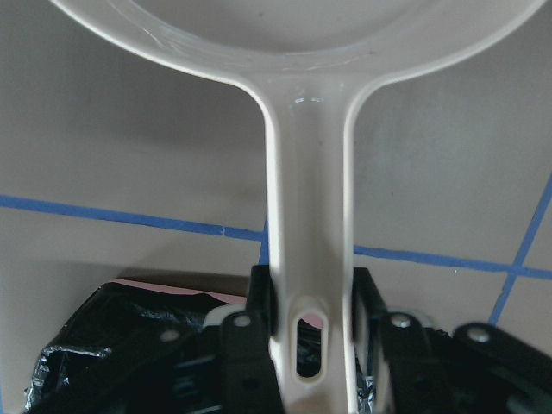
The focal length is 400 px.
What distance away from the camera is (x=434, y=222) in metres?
0.35

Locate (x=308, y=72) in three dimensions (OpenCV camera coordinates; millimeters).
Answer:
(10, -48, 143)

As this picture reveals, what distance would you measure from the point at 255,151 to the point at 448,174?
16.5 centimetres

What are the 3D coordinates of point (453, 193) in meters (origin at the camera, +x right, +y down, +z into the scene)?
(0.150, -0.011, 0.344)

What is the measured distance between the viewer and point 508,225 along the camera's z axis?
357mm

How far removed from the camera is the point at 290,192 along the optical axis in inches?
5.55

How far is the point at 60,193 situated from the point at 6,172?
42 millimetres

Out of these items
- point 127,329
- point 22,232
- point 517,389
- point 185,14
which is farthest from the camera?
point 22,232

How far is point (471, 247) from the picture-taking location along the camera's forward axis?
35.8 cm

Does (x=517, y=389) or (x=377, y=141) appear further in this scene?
(x=377, y=141)

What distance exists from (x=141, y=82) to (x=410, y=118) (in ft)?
0.69

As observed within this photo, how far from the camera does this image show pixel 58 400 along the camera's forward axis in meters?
0.08

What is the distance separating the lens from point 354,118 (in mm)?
137

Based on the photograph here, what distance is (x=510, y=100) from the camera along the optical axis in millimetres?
328

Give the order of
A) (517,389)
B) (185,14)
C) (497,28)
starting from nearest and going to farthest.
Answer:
(517,389), (497,28), (185,14)

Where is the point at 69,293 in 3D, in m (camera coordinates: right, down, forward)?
(-0.181, 0.076, 0.343)

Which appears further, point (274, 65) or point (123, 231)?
point (123, 231)

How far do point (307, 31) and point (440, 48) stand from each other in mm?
60

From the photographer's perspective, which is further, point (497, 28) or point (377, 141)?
point (377, 141)

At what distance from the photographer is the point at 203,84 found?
0.989 feet

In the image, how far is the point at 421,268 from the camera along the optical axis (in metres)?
0.36

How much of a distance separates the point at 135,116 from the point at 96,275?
14.1cm

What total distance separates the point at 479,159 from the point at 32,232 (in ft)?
1.24
